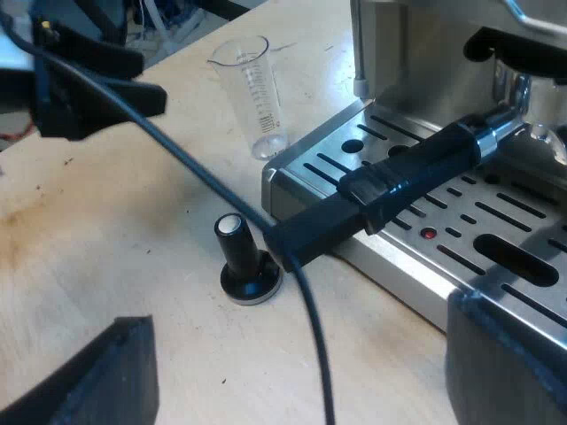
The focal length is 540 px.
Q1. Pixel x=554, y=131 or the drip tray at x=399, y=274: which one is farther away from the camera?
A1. the drip tray at x=399, y=274

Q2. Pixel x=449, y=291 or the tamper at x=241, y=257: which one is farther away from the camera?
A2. the tamper at x=241, y=257

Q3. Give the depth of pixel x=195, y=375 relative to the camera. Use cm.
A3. 40 cm

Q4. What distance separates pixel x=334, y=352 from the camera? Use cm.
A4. 39 cm

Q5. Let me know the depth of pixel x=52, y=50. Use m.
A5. 0.42 m

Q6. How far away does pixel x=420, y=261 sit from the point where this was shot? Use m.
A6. 0.36 m

